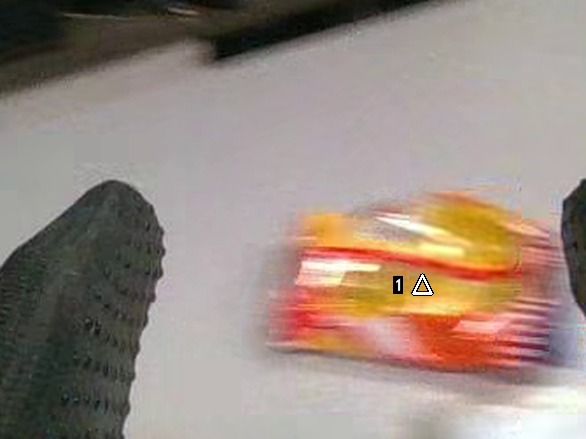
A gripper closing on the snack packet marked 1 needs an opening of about 98 mm.
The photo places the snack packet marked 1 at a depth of 247 mm.
